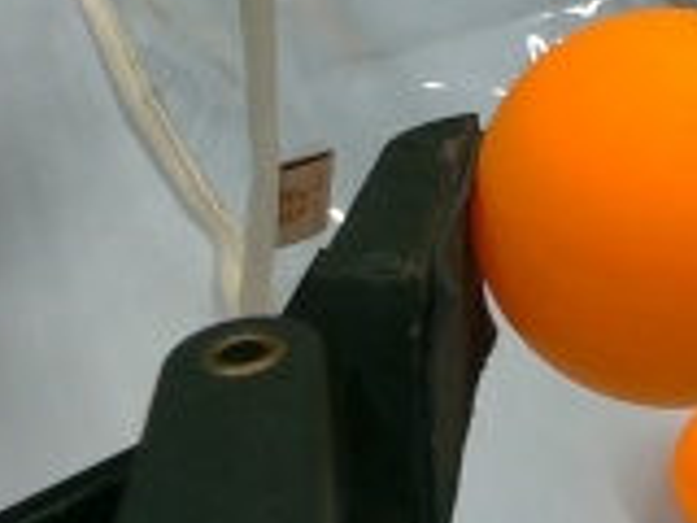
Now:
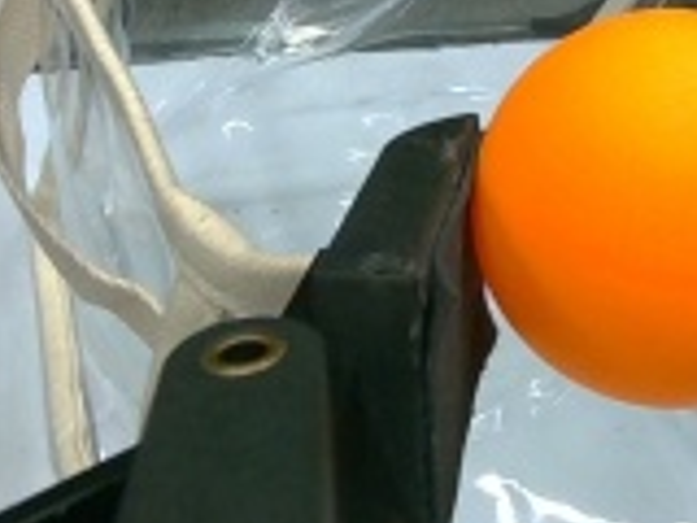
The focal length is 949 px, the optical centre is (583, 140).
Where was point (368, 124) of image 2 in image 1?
out of view
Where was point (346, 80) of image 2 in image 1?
out of view
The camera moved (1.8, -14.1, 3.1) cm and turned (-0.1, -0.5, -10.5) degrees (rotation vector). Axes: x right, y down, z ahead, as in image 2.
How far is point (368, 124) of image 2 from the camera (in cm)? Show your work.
Match in image 1: out of view, so can't triangulate
Depth by eye ≈ 44.4 cm
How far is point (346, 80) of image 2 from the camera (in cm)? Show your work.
Match in image 1: out of view, so can't triangulate
Depth by eye ≈ 45.7 cm
